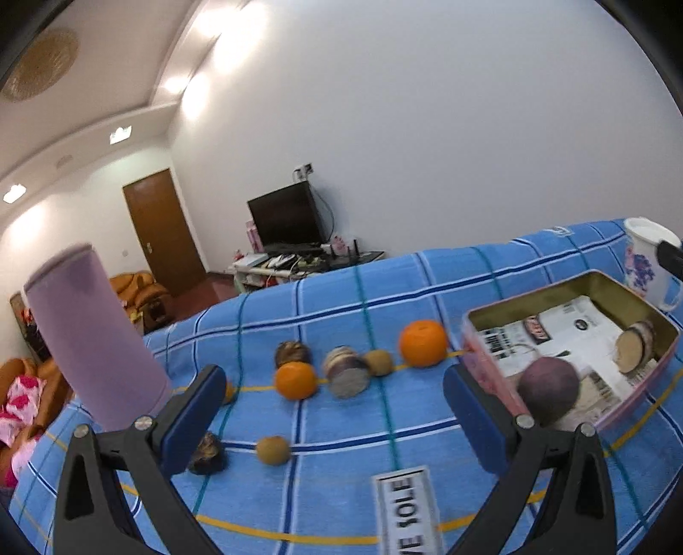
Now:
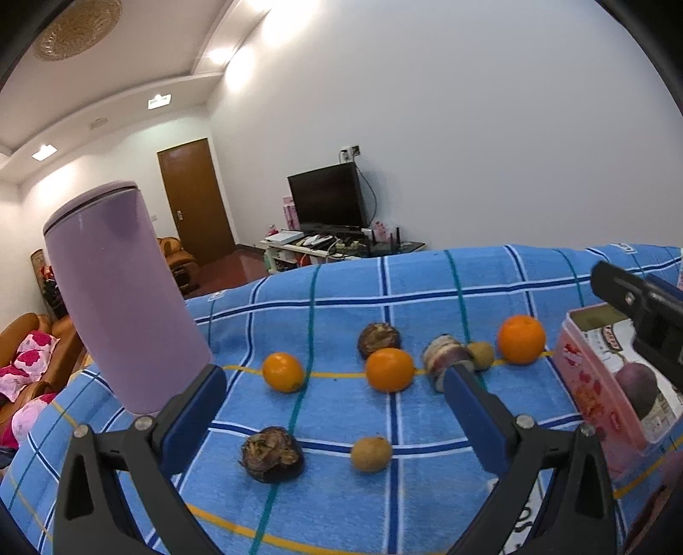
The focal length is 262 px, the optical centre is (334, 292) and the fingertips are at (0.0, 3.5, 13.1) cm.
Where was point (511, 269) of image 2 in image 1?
[417, 276]
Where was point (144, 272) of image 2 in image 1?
[106, 317]
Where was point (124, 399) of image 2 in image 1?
[104, 424]
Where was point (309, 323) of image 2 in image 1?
[238, 346]
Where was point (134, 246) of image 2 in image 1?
[94, 299]
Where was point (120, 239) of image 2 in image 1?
[82, 295]
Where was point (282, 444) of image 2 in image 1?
[207, 443]
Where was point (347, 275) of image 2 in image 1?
[267, 301]
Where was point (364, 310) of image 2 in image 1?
[281, 330]
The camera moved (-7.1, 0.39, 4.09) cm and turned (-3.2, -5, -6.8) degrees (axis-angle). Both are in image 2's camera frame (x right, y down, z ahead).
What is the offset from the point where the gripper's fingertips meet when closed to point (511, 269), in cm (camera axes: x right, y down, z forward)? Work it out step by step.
Match in image 1: (417, 276)
Lens distortion: too large to triangulate
Depth by eye ≈ 23.8 cm
Right of the camera ≈ 19.4 cm
Down from the camera ≈ -2.5 cm
Offset = (right, down, depth) - fingertips = (19.4, -2.5, 23.8) - (0.0, 3.5, 13.1) = (19.4, -6.0, 10.7) cm
Between the fingers? no
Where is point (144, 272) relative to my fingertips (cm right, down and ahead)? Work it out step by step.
Match in image 1: (106, 317)
Lens distortion: too large to triangulate
Depth by eye ≈ 19.2 cm
Right of the camera ≈ -17.3 cm
Down from the camera ≈ -1.8 cm
Offset = (right, down, depth) - fingertips = (-17.3, -1.8, 19.2) - (0.0, 3.5, 13.1) = (-17.3, -5.3, 6.1) cm
Between the fingers? no
